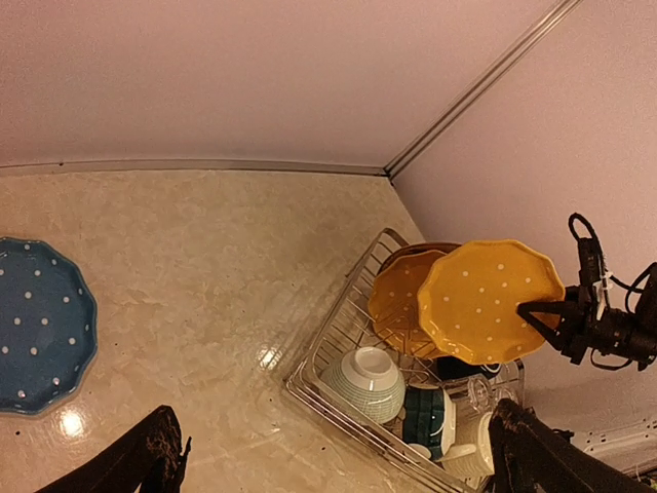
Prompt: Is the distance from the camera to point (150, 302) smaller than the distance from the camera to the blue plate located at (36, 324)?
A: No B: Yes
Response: A: No

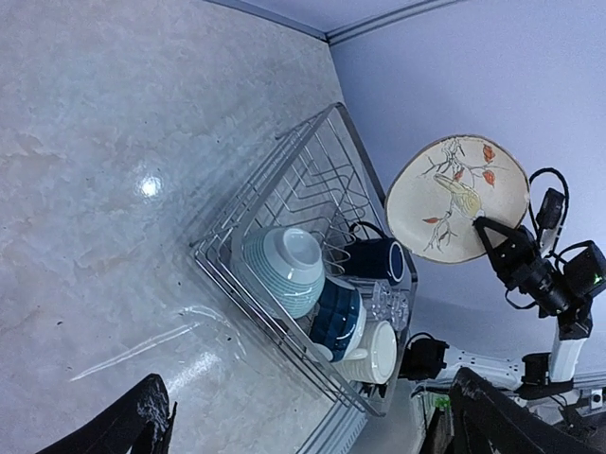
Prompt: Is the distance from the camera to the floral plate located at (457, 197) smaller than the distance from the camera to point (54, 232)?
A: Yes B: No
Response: B: No

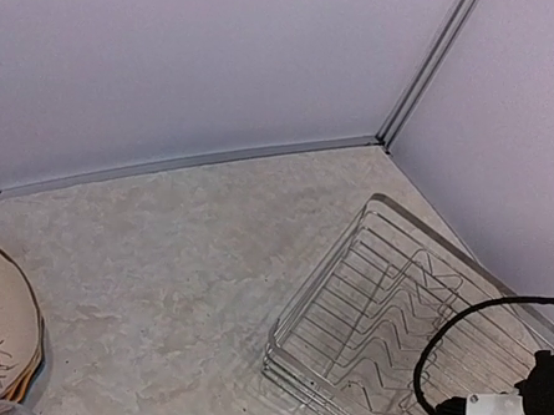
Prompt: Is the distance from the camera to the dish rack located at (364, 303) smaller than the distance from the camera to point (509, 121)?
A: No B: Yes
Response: B: Yes

